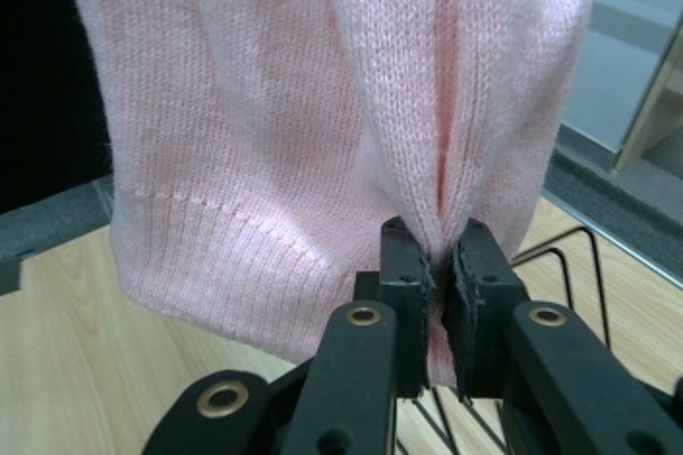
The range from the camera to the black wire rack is 32.4 cm.
